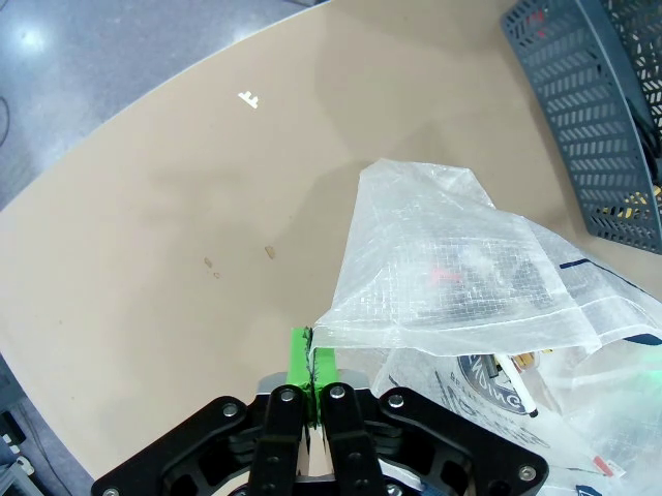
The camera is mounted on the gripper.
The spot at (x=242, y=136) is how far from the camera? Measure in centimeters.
31.7 centimeters.
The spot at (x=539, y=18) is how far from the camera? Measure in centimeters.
24.7 centimeters.
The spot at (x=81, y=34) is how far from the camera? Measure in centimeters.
100.5 centimeters.
